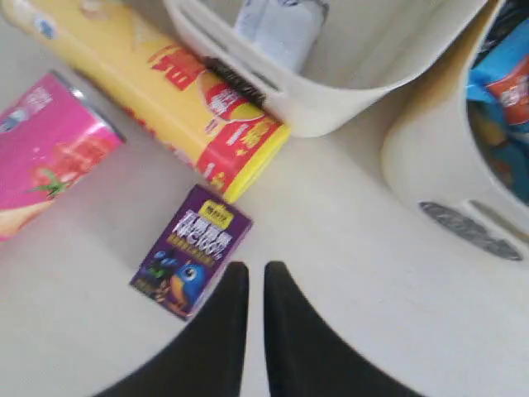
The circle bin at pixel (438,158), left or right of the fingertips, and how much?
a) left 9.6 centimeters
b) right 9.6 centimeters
b
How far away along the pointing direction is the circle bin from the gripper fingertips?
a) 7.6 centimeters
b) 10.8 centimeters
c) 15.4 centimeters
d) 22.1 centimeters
b
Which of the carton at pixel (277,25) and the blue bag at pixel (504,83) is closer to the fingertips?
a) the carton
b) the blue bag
a
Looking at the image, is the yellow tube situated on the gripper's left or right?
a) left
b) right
a
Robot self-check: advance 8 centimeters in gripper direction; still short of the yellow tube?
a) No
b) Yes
b
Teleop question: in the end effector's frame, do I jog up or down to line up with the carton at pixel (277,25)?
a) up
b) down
a
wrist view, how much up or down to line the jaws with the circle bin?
up 0.7 centimeters
